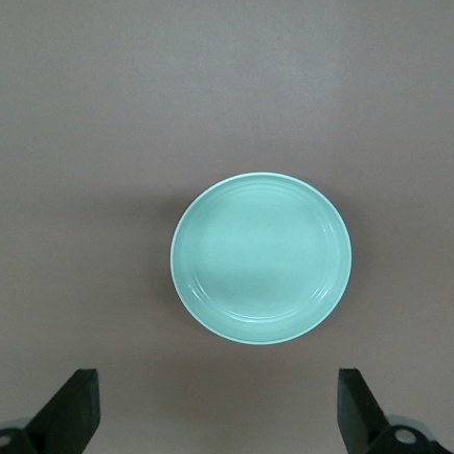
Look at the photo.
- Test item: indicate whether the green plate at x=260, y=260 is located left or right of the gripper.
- right
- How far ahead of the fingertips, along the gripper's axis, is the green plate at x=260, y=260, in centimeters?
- about 30.3 centimeters
